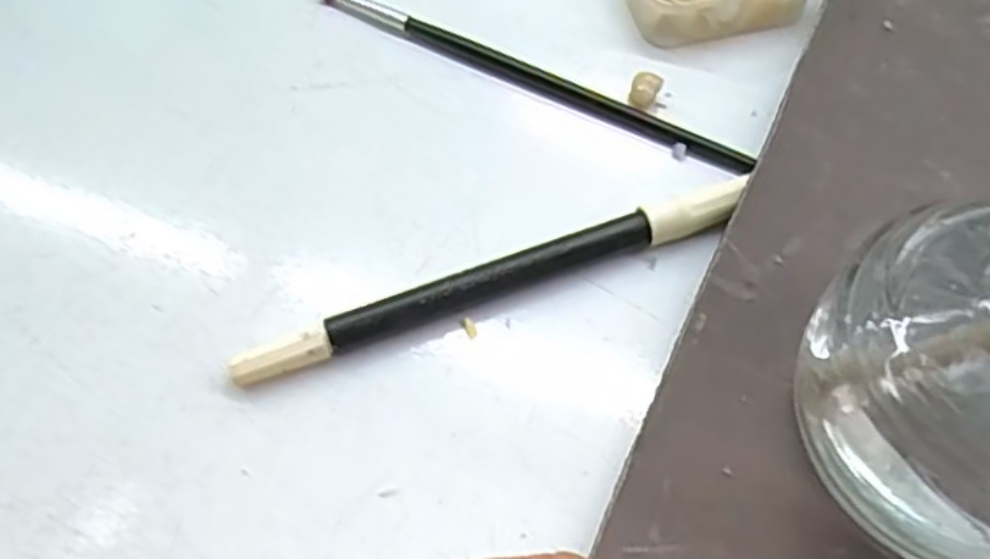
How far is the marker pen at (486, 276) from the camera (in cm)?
21.3
